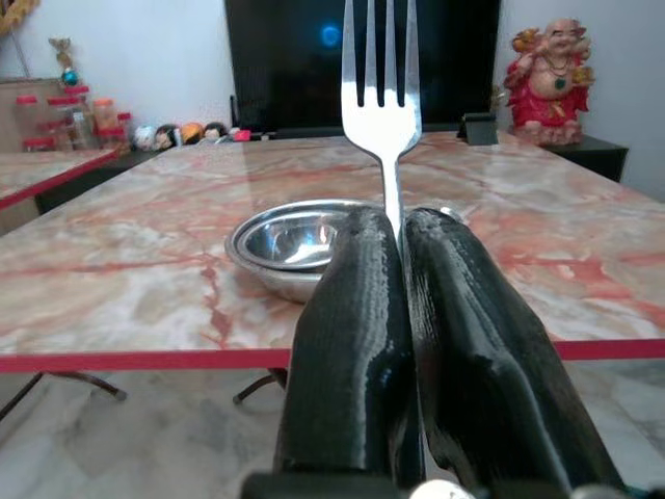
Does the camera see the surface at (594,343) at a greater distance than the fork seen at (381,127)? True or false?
true
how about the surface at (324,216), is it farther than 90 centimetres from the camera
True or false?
false
